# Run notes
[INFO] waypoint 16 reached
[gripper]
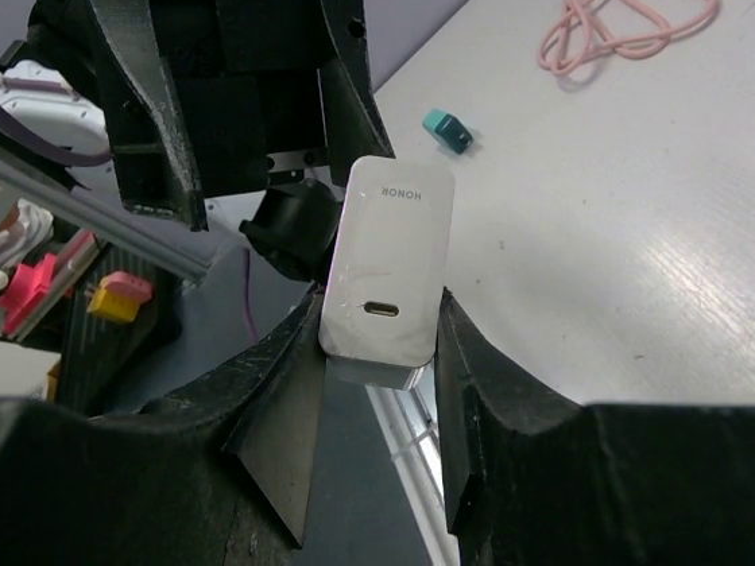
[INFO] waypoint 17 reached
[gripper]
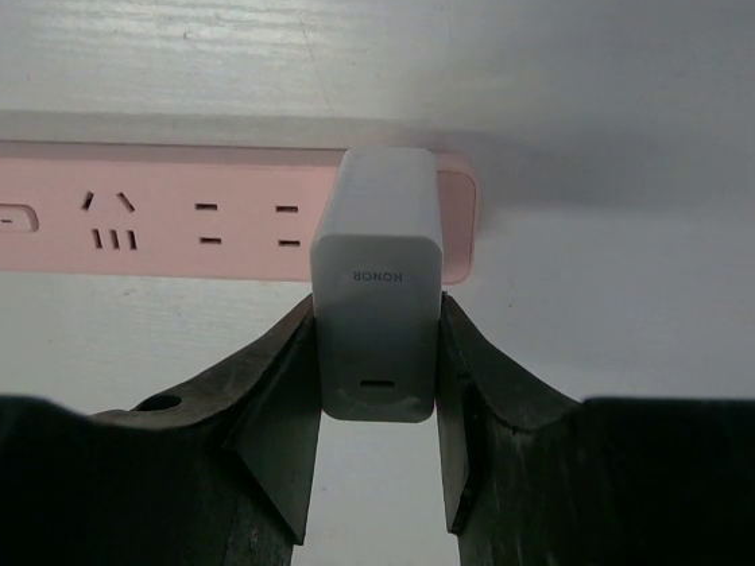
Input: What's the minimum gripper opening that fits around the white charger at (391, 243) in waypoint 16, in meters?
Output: 0.028 meters
